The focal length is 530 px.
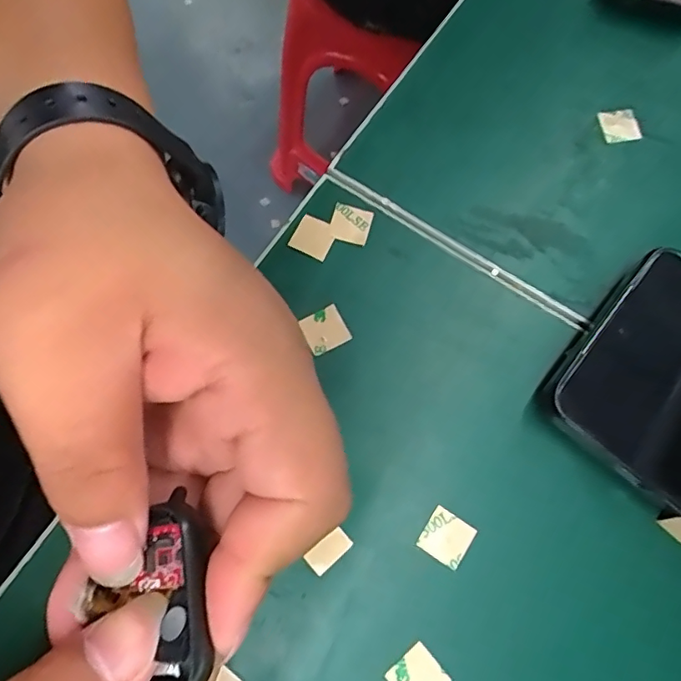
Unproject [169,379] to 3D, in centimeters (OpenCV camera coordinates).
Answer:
(-4.0, 0.9, 12.7)

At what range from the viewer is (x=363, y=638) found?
169 millimetres

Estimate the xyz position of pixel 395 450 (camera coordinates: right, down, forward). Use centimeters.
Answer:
(1.9, 3.9, 18.8)

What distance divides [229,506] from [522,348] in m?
0.117

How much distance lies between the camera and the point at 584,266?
8.14 inches

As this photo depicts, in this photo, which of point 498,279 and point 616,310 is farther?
point 498,279

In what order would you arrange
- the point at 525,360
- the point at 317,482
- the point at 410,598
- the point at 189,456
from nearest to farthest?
the point at 317,482 < the point at 189,456 < the point at 410,598 < the point at 525,360

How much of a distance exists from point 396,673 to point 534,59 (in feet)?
0.804

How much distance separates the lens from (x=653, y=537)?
18.2 centimetres

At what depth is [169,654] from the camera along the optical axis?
120mm

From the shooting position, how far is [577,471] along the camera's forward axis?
183mm

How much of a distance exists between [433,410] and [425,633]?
7.2 cm

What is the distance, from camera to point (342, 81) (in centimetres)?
100.4

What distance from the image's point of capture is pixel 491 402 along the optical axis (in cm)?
19.0

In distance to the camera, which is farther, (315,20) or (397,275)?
(315,20)

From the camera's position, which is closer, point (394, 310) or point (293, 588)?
point (293, 588)

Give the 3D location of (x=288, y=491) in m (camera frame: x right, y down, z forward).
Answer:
(-0.012, 0.034, 0.119)

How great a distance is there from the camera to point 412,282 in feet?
0.656

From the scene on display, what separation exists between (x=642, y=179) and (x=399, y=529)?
168mm

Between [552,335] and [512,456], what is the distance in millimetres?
48

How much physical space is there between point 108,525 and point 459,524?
0.111m

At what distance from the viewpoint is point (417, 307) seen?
7.76 inches

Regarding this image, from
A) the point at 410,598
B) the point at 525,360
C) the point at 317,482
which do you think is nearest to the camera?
the point at 317,482
